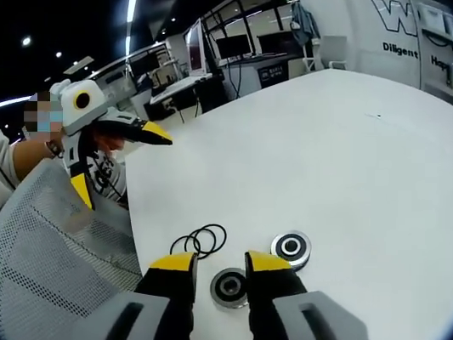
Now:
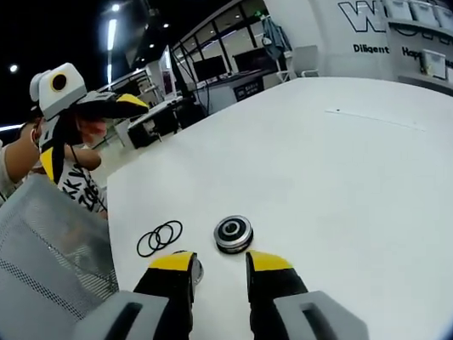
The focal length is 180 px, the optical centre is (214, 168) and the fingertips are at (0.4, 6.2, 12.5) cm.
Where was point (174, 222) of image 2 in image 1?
[214, 226]
